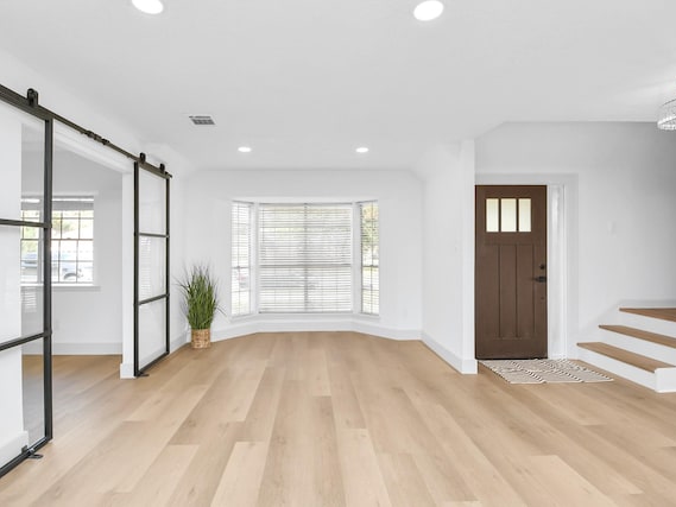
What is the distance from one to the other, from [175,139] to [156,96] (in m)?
1.22

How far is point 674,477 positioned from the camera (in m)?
2.32

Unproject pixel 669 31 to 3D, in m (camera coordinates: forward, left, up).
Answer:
(2.29, -1.81, 1.22)

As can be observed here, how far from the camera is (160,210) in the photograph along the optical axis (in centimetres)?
474

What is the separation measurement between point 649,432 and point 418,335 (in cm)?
313

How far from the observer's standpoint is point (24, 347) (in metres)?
2.65

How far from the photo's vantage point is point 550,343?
503 centimetres

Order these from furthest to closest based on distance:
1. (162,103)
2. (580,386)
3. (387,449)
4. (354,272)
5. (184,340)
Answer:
(354,272) → (184,340) → (580,386) → (162,103) → (387,449)

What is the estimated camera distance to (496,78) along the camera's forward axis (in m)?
2.83

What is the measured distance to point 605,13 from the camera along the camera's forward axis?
209 centimetres

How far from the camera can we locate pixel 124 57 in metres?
2.43

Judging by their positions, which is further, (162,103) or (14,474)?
(162,103)

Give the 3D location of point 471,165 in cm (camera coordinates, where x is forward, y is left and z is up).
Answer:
(433, -140, 93)

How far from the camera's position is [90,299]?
4.84 meters

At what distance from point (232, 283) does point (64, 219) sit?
90.4 inches

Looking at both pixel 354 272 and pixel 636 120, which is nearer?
pixel 636 120

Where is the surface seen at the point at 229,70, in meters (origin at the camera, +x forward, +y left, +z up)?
(2.64, 0.71, 1.21)

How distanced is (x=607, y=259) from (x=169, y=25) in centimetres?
510

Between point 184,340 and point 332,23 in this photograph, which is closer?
point 332,23

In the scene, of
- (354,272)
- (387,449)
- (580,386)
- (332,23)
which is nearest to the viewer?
(332,23)

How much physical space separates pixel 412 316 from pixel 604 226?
2.60 metres

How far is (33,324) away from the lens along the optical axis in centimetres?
322

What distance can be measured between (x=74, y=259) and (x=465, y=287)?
465 centimetres
